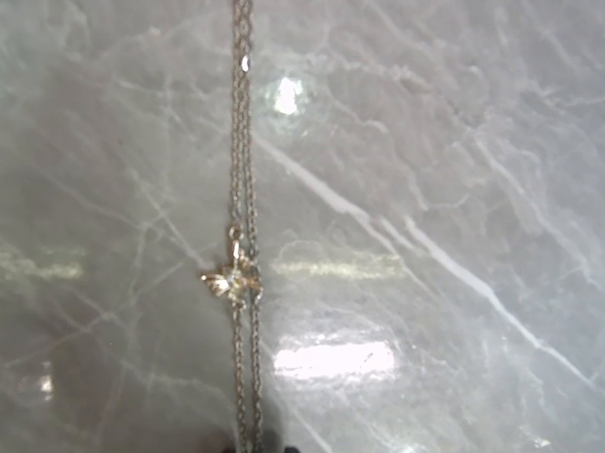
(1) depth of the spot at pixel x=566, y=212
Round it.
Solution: That's 11 centimeters.
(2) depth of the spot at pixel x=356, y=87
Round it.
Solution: That's 8 centimeters.
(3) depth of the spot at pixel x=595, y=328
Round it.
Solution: That's 12 centimeters.
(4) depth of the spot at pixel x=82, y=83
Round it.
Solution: That's 7 centimeters.
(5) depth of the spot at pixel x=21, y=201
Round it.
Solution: That's 7 centimeters.
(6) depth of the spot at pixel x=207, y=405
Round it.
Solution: That's 9 centimeters.
